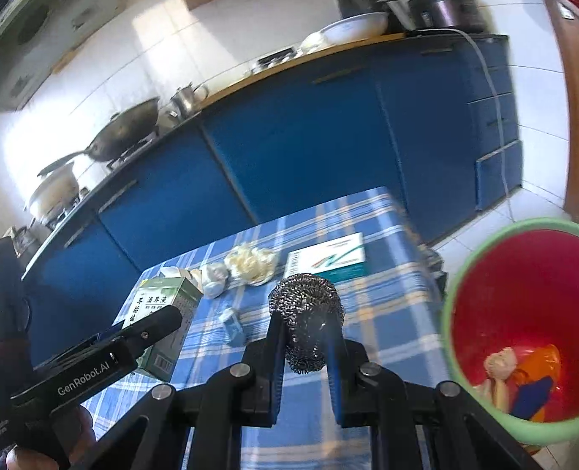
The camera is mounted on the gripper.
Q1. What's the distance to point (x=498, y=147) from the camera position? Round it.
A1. 0.80m.

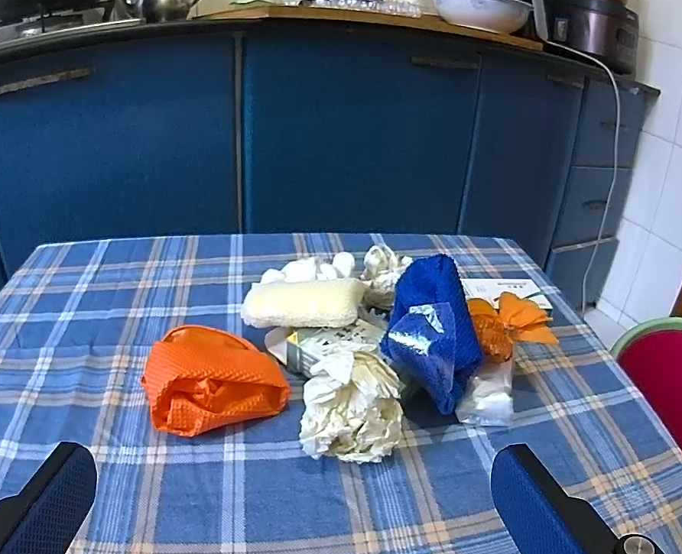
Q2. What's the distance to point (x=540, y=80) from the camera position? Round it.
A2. 0.90m.

